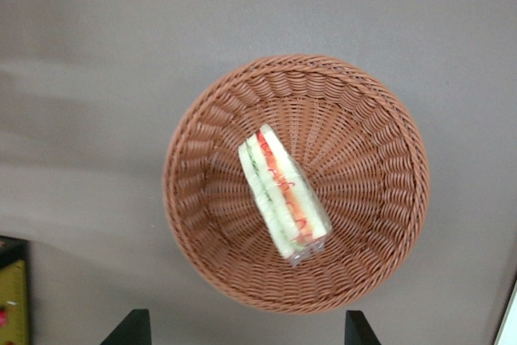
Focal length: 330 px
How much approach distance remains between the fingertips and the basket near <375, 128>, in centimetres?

22.5 centimetres ahead.

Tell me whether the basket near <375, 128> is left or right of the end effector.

The answer is right.

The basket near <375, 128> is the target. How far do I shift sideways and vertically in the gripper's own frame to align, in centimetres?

You'd move 12.5 centimetres right and 10.7 centimetres up.

